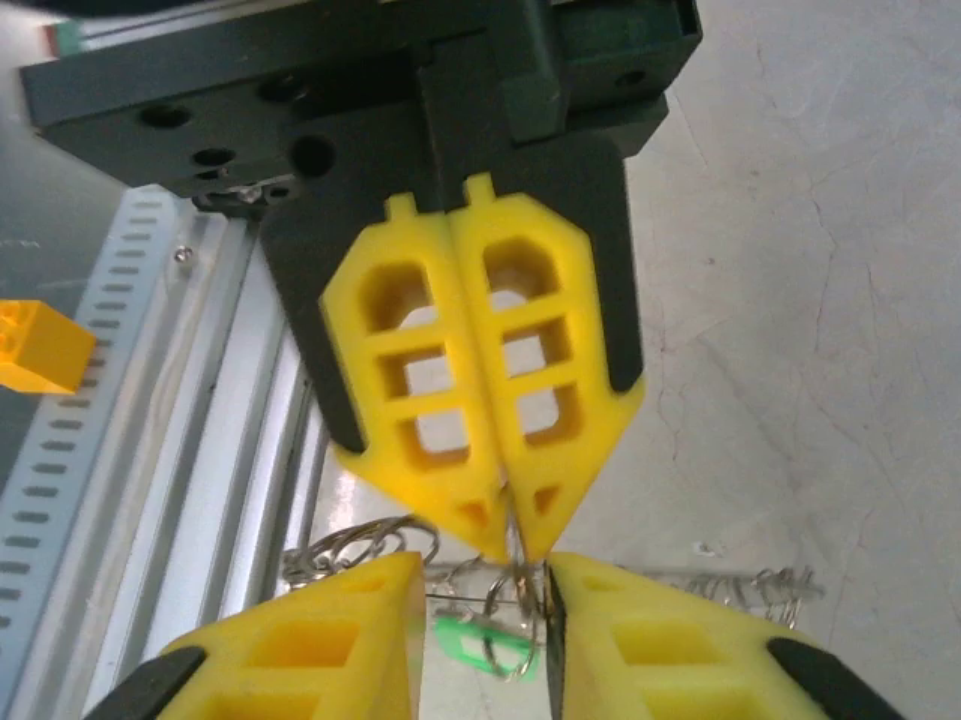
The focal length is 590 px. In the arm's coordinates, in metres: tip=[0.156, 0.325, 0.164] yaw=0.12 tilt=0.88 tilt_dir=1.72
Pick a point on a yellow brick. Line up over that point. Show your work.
Yellow brick: pixel (45, 348)
Spot straight below the gripper: (498, 608)
Offset right in the image ≈ -0.204 m
Offset up in the image ≈ 0.111 m
Image right, in the arm's axes = (cos(yaw), sin(yaw)) = (cos(0.12), sin(0.12)) = (0.993, 0.120)
Image up, in the arm's axes = (-sin(yaw), cos(yaw)) = (-0.120, 0.993)
Move = offset right × image right + offset up × image up = -0.204 × (0.993, 0.120) + 0.111 × (-0.120, 0.993) = (-0.216, 0.086) m
Goal = tip + move = (0.156, 0.325) + (-0.216, 0.086) = (-0.060, 0.411) m
Length of the move = √((-0.216)² + 0.086²) = 0.232 m
Lined up before moving (within 0.02 m)? 0.232 ≥ 0.02, so no
